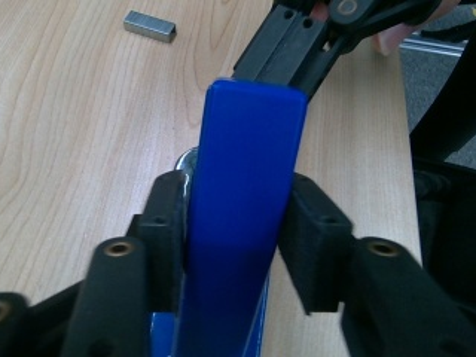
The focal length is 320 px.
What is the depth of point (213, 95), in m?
0.071
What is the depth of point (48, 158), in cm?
18.9
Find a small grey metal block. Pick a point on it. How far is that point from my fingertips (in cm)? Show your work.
Where the fingertips would meet: pixel (224, 200), depth ≈ 11.4 cm
Small grey metal block: pixel (150, 26), depth ≈ 22.6 cm
Forward = object depth - fingertip depth = 22.6 - 11.4 = 11.2 cm
Right of the fingertips ≈ -4.2 cm
Down from the fingertips ≈ -11.5 cm
Straight-line distance = √(forward² + right² + down²) = √(11.2² + (-4.2)² + (-11.5)²) = 16.6 cm
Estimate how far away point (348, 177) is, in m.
0.188
